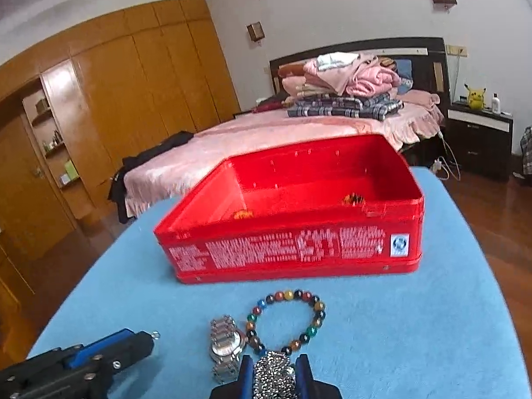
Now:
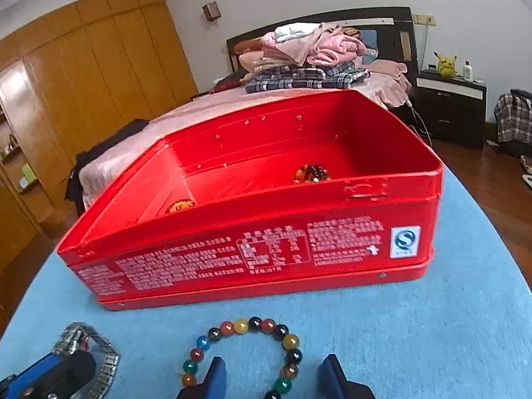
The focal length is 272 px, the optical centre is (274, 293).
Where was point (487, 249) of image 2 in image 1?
[467, 257]
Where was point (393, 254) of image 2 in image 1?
[392, 253]
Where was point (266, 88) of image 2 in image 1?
[307, 114]
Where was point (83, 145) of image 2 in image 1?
[126, 149]
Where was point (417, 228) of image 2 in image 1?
[407, 236]
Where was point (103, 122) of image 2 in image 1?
[147, 130]
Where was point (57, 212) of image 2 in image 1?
[96, 211]
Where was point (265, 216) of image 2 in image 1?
[315, 223]
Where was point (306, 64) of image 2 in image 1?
[345, 94]
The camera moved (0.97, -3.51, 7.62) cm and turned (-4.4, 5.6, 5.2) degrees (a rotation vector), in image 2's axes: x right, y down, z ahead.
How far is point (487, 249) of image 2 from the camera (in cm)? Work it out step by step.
Match in image 1: (467, 257)
Lens distortion: too large to triangulate
Depth by eye ≈ 14.1 cm
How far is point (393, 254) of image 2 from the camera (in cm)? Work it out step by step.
Match in image 1: (392, 253)
Lens distortion: too large to triangulate
Depth by eye ≈ 12.8 cm
